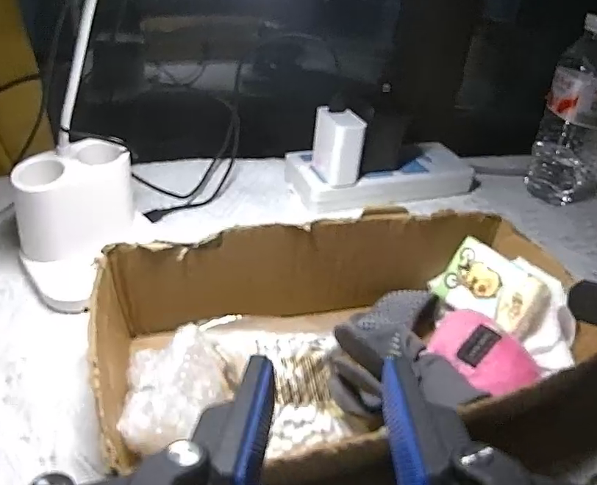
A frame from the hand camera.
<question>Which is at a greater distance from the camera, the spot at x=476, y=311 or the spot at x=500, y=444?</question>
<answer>the spot at x=476, y=311</answer>
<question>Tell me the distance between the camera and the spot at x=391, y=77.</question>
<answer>0.508 metres</answer>
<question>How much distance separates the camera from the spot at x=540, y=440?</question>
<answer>0.222 metres</answer>
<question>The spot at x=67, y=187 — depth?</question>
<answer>0.269 metres</answer>
